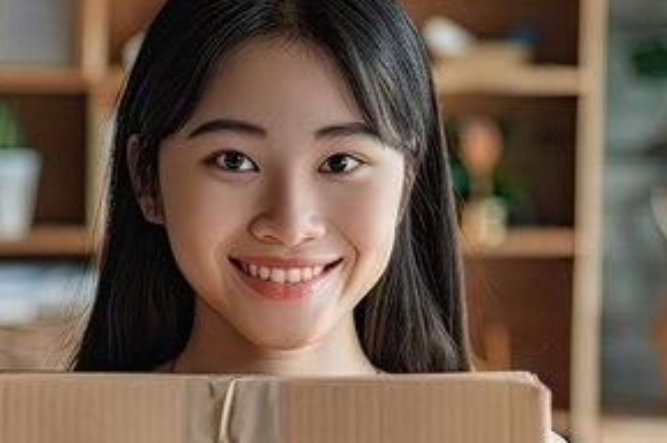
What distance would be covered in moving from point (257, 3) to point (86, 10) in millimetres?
2753

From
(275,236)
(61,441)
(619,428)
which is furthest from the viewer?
(619,428)

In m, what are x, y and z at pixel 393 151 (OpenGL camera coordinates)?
(0.04, 0.05, -1.62)

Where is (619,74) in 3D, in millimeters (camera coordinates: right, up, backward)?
(597, 305, -4677)

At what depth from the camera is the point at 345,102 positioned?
1.59 meters

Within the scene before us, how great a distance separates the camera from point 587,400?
4278mm

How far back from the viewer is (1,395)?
1.30 m

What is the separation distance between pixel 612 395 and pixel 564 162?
0.51 meters

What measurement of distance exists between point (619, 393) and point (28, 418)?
11.4 ft

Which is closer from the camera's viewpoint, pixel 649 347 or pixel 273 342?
pixel 273 342

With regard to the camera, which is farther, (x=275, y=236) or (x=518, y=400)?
(x=275, y=236)

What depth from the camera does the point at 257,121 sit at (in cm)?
158

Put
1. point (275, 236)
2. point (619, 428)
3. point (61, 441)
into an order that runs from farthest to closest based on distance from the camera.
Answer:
point (619, 428) > point (275, 236) > point (61, 441)

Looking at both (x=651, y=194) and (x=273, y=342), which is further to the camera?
(x=651, y=194)

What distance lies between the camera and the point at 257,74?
1.60 metres

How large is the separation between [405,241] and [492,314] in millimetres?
2842

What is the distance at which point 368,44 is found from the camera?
1.63m

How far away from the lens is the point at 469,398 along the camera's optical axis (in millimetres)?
1324

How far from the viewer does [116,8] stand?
4.60 m

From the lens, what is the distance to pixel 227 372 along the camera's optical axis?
168 cm

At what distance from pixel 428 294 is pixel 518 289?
283cm

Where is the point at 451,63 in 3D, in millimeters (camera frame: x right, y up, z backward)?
(228, 306, -4340)

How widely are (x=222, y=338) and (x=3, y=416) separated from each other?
398 millimetres
